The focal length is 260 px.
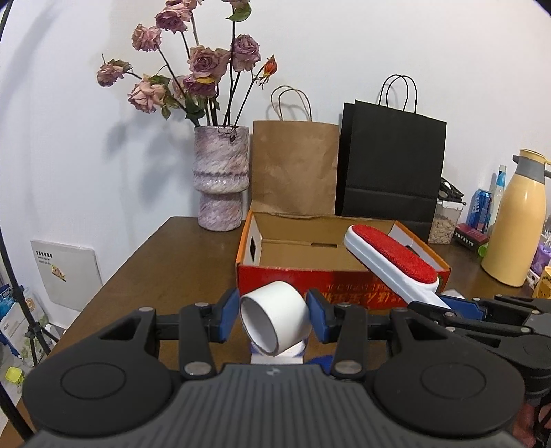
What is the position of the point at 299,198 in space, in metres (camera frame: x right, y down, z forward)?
(0.059, -0.074, 0.591)

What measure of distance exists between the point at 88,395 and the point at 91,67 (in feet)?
2.90

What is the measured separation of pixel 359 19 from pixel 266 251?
64.6 cm

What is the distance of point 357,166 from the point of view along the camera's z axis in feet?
1.74

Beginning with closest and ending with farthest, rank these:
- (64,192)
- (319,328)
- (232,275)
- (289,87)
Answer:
1. (319,328)
2. (232,275)
3. (289,87)
4. (64,192)

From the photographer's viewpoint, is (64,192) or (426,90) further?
(64,192)

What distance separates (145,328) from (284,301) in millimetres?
80

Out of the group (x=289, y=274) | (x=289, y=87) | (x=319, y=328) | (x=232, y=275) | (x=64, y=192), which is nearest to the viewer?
(x=319, y=328)

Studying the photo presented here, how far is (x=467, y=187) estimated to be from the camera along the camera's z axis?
2.125ft

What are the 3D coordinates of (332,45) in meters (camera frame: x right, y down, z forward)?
(0.149, -0.469, 0.517)

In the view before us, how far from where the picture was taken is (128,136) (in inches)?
23.97

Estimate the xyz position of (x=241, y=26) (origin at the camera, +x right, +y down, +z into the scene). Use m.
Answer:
(-0.084, -0.521, 0.499)

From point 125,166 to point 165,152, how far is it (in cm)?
14.1

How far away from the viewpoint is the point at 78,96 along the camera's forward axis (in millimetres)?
547

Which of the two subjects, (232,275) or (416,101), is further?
(416,101)

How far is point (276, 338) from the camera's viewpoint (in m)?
0.14

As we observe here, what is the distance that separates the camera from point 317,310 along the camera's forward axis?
12.0cm

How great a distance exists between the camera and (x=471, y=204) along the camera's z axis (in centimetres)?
66.1

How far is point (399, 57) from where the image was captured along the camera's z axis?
1.694ft

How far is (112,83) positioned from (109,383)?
62.4cm

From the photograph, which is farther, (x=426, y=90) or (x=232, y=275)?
(x=426, y=90)

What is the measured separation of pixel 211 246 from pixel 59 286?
2.877 ft

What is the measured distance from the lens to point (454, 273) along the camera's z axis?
0.45 m
